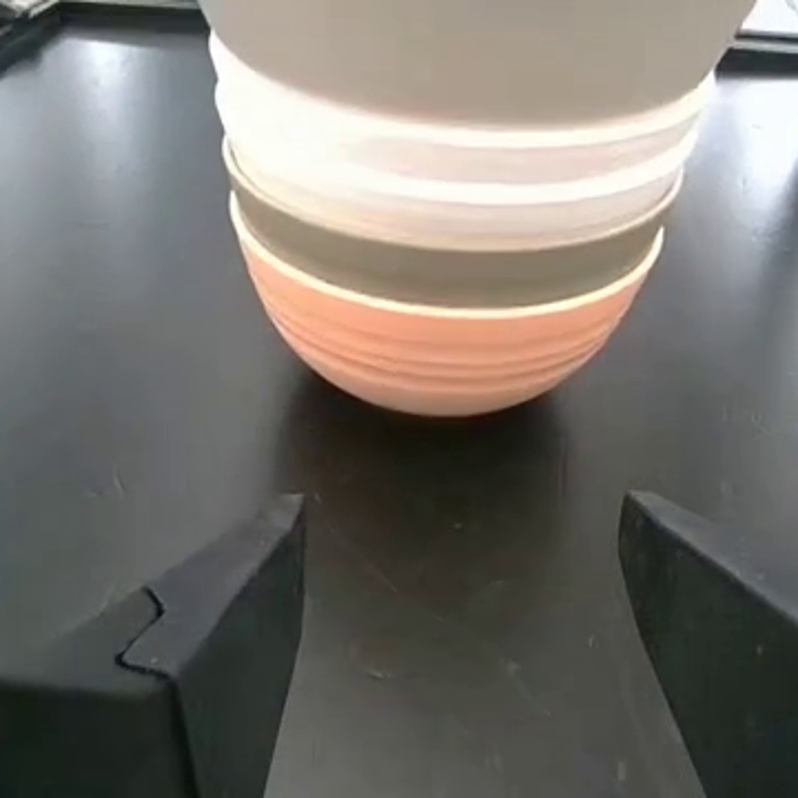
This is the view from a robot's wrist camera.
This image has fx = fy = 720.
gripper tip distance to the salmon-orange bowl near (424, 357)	10.8 cm
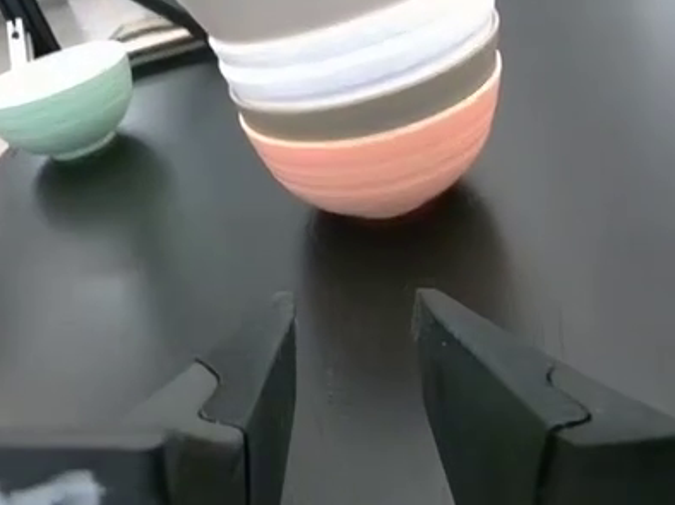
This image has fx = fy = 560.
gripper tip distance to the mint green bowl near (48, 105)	43.8 cm
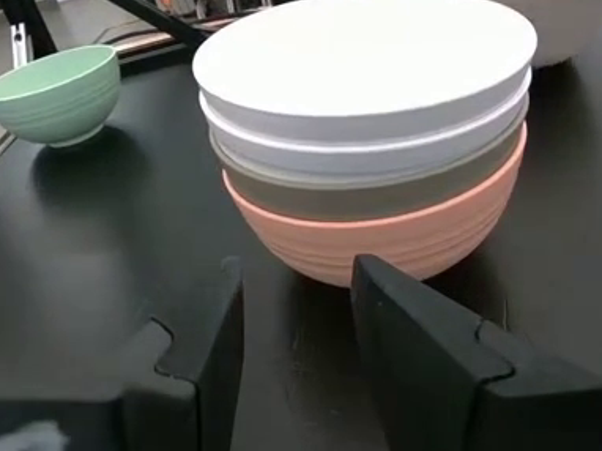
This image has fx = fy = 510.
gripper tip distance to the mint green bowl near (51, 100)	44.0 cm
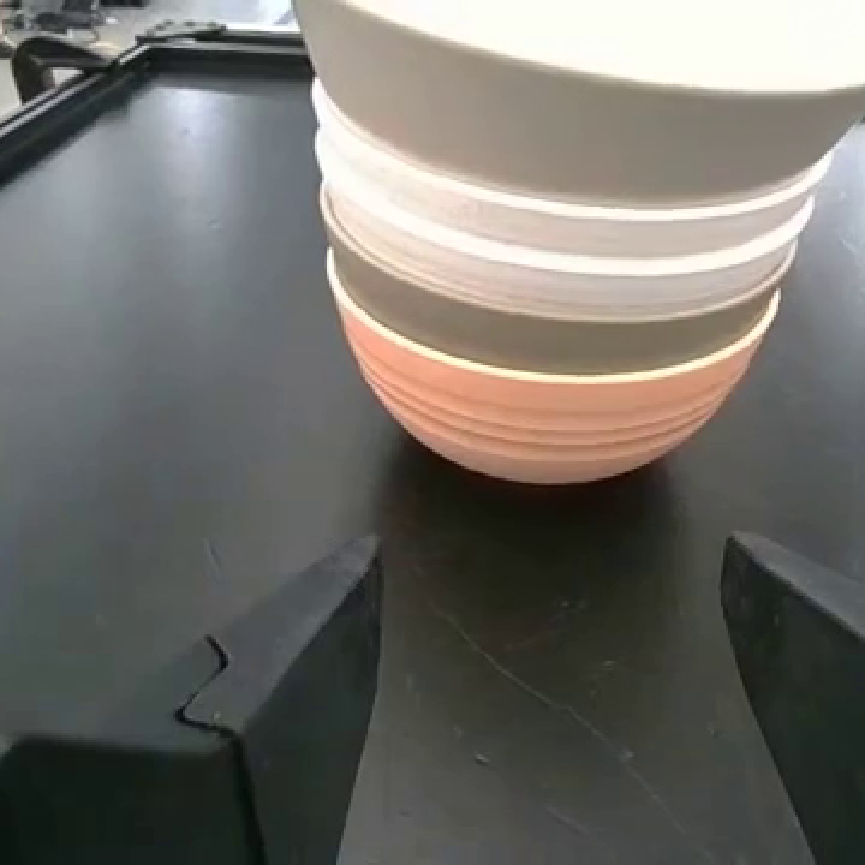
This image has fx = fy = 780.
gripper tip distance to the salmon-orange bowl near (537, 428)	11.5 cm
